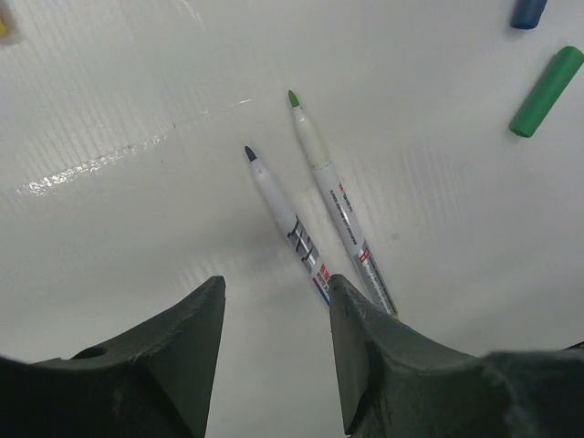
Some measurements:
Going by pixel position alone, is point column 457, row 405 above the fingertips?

no

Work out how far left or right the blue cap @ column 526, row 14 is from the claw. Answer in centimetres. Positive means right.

11.0

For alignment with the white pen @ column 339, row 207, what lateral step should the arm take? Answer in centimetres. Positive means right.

2.9

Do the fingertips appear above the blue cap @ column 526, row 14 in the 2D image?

no

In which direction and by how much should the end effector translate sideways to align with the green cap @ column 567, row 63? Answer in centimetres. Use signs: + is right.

13.5

